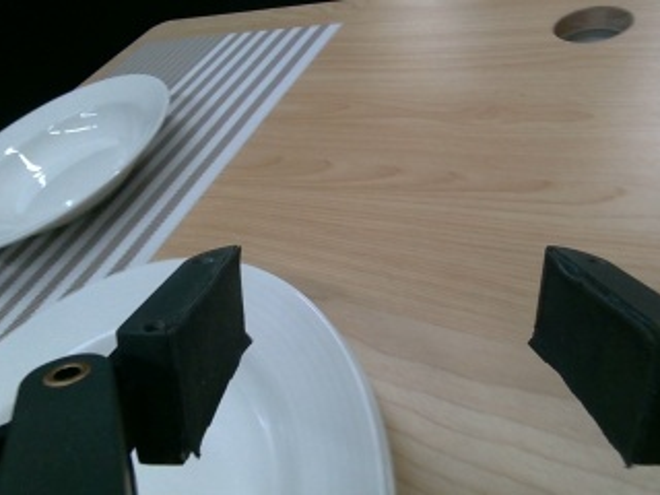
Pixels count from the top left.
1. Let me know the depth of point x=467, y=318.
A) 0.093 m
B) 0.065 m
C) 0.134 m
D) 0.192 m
D)
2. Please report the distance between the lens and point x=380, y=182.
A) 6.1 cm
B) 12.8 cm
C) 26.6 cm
C)
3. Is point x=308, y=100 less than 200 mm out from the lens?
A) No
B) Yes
A)
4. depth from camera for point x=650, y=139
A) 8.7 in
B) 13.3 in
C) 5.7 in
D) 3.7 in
A)
